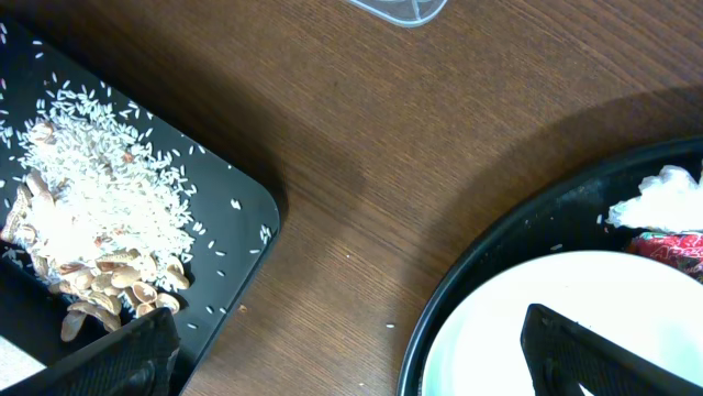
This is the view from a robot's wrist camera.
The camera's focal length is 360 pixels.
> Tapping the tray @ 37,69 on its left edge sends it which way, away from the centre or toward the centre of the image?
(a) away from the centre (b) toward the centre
(b) toward the centre
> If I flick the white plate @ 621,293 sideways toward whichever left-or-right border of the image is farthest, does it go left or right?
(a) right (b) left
(b) left
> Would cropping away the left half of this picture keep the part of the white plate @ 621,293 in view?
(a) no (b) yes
(b) yes
